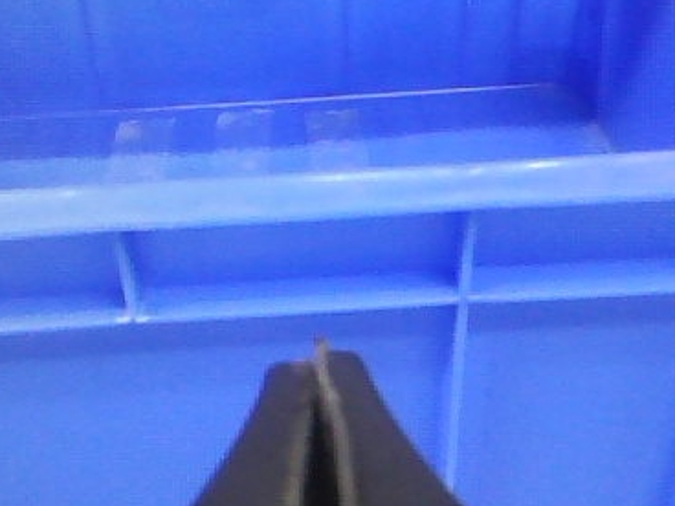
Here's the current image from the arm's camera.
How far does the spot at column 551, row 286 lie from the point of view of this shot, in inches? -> Around 7.2 in.
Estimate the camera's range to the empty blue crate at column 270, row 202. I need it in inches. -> Close to 6.4 in.
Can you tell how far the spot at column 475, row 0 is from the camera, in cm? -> It's about 44.4 cm away.
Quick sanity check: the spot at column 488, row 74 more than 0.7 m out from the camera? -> nope
